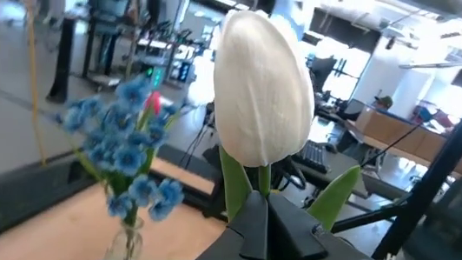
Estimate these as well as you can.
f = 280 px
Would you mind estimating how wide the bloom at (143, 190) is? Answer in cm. 2.7 cm
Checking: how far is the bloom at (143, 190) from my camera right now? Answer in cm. 31.5 cm
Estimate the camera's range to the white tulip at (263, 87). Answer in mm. 97 mm
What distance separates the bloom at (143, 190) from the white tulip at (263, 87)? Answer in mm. 253 mm
